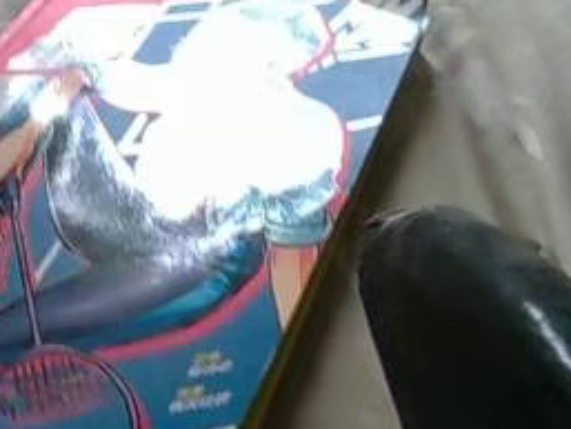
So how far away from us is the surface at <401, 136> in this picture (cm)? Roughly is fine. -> about 27 centimetres
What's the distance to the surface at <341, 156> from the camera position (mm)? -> about 250 millimetres
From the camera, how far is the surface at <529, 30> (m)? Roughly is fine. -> about 0.30 metres
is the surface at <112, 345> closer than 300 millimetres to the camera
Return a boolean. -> true
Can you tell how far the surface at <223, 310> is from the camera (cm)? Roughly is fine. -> about 22 centimetres
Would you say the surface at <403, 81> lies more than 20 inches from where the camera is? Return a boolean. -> false
